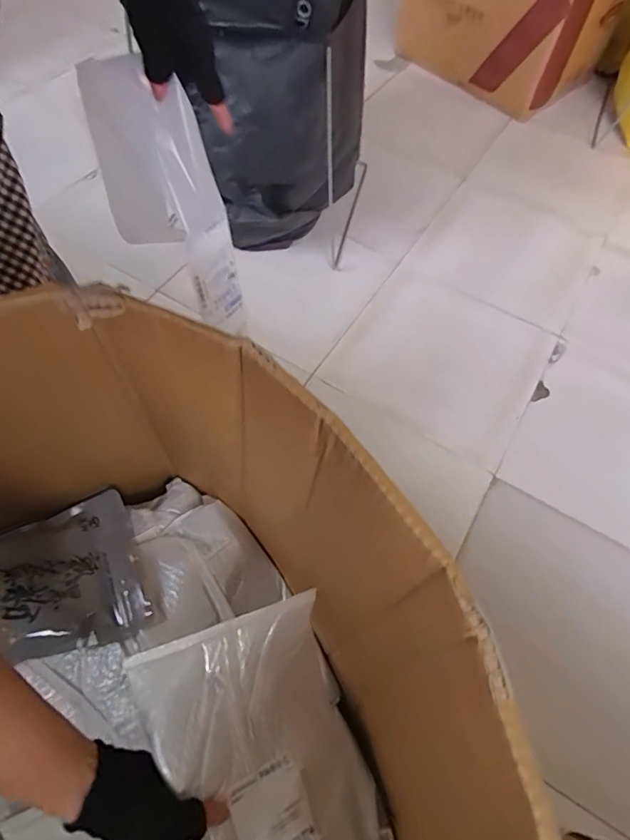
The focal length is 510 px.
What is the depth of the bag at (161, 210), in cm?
58.6
